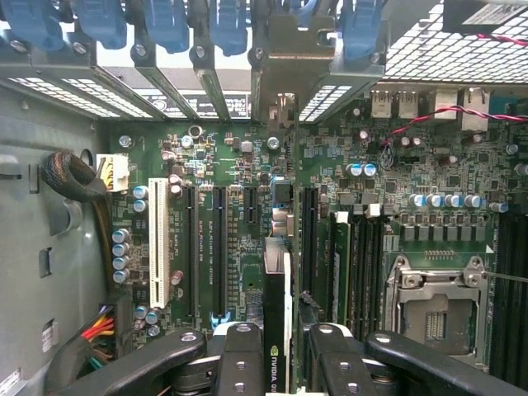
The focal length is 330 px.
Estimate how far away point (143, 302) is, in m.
0.224
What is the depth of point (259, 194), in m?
0.225
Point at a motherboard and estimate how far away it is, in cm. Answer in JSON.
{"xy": [232, 165], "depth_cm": 22.4}
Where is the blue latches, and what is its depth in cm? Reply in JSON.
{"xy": [166, 25], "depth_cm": 9.8}
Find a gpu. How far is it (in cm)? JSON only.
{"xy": [278, 289], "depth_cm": 11.9}
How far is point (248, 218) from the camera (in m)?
0.222
